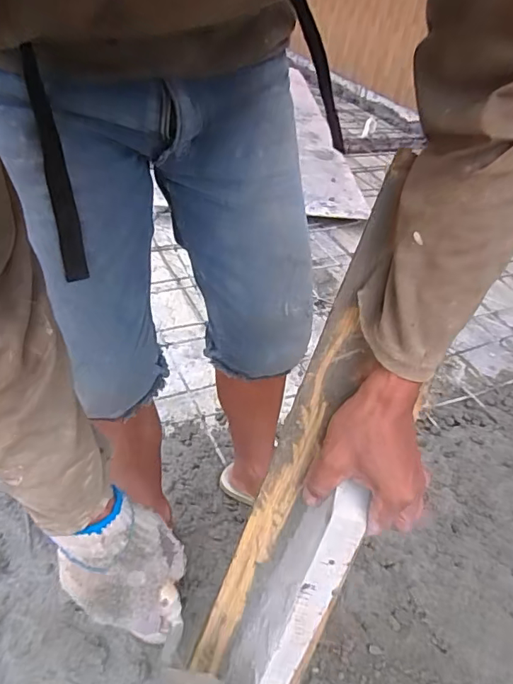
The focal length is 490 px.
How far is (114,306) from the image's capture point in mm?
558

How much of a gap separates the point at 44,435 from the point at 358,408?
23.2 cm

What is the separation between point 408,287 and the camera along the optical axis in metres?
0.359

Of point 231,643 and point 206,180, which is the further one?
point 206,180

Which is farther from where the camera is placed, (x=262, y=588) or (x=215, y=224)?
(x=215, y=224)

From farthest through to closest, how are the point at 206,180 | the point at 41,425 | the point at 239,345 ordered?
1. the point at 239,345
2. the point at 206,180
3. the point at 41,425

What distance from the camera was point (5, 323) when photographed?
12.03 inches

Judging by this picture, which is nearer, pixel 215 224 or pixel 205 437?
pixel 215 224

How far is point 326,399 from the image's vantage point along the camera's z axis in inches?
16.82

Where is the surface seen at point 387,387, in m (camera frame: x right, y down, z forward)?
(0.099, 0.035, 0.369)

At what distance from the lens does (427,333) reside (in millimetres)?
361

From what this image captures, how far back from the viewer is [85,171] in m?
0.476

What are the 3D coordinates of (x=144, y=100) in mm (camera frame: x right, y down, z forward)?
(-100, -216, 447)

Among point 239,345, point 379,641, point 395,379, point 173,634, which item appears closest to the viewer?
point 395,379

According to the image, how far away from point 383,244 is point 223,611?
36.3 centimetres

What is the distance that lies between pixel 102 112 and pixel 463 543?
1.005m

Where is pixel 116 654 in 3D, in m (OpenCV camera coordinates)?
(-0.220, 0.491, 0.751)

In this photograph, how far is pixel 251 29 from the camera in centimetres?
46.2

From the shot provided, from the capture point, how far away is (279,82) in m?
0.527

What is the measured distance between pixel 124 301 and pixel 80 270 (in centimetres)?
7.3

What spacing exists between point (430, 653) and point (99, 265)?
0.809m

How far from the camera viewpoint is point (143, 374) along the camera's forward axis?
2.200ft

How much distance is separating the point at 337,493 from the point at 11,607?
690mm
